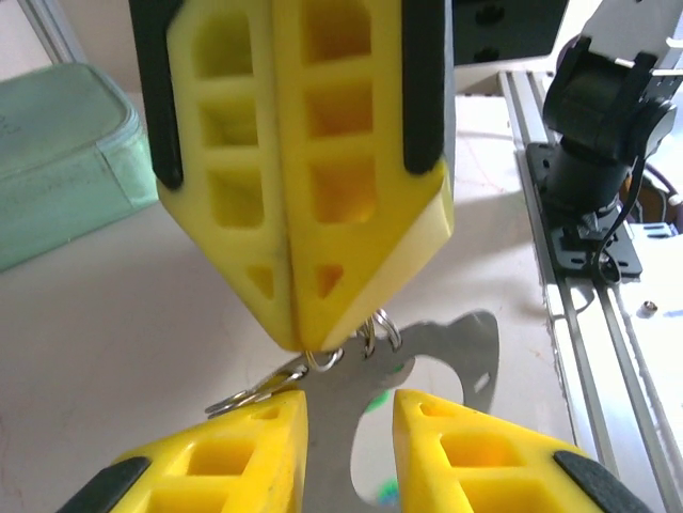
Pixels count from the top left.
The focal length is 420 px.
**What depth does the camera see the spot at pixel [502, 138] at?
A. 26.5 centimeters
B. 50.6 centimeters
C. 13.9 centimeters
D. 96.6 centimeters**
B

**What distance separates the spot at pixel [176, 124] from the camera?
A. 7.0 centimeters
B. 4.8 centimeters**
A

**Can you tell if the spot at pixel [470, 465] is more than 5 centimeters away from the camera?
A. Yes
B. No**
A

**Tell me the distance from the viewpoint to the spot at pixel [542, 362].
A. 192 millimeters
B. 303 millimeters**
B

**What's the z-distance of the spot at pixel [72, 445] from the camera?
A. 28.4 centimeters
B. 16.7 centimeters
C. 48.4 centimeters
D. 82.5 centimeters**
A

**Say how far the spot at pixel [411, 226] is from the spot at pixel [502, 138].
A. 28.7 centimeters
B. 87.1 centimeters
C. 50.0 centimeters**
C

